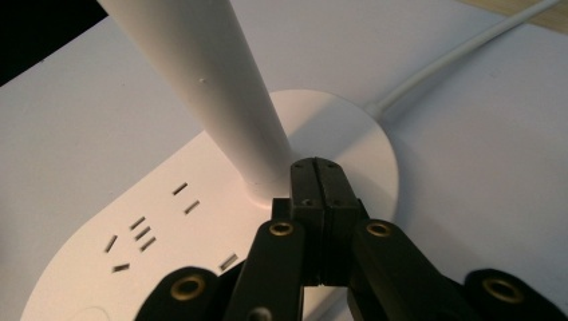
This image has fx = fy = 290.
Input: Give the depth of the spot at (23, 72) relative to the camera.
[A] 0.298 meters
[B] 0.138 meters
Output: A
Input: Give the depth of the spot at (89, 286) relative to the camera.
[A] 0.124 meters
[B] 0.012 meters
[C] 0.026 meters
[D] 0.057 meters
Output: A
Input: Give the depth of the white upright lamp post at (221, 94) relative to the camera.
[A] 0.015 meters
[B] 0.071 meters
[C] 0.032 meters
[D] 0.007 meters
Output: B
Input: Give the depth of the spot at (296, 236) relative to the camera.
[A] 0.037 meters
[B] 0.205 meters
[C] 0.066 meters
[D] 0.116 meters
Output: C
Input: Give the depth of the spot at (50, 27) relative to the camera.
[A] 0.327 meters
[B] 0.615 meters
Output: A
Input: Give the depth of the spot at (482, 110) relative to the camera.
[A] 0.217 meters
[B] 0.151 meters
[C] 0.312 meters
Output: B
